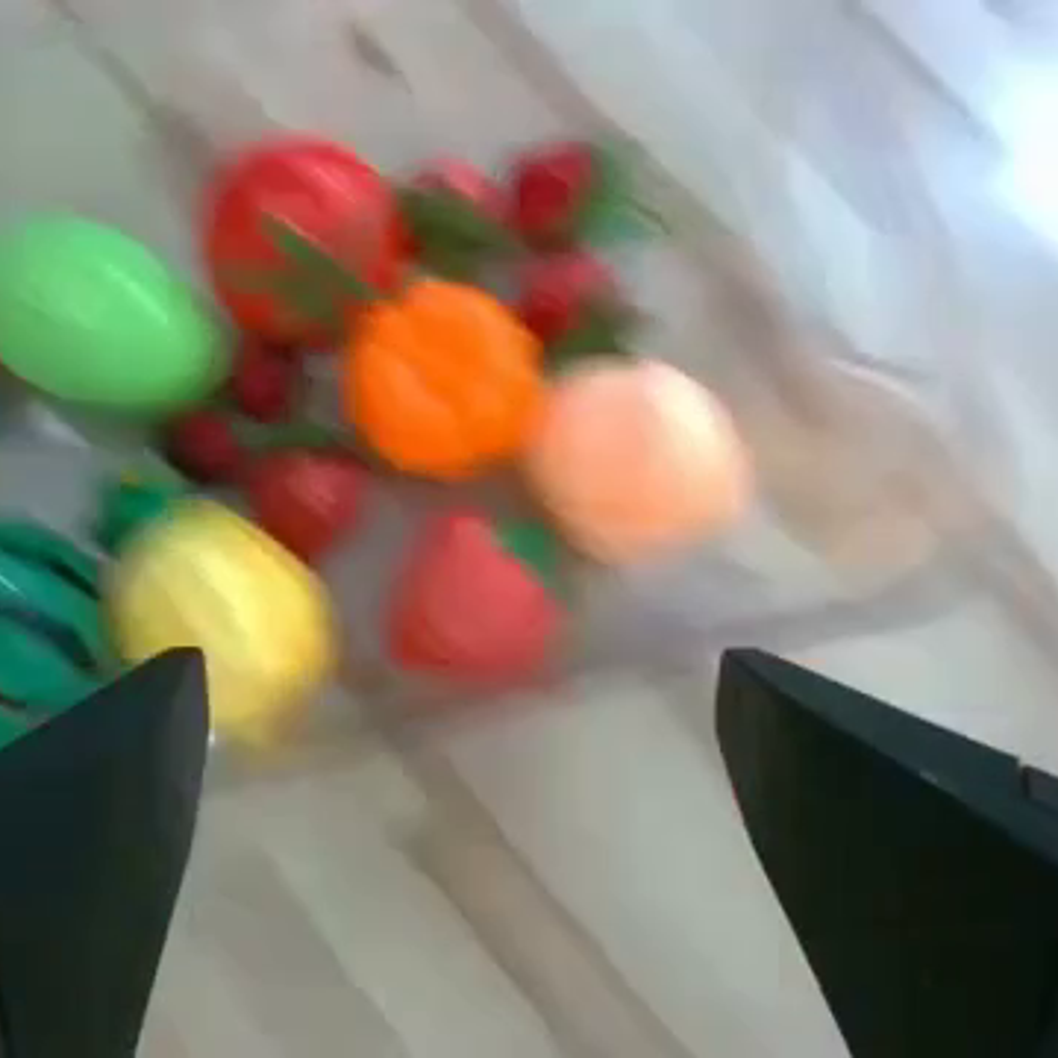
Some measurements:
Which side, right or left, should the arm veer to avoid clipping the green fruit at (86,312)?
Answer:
right
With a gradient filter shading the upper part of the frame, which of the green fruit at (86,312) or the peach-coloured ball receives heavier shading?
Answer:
the green fruit
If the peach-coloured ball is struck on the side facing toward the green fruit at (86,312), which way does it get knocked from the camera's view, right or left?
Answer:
right
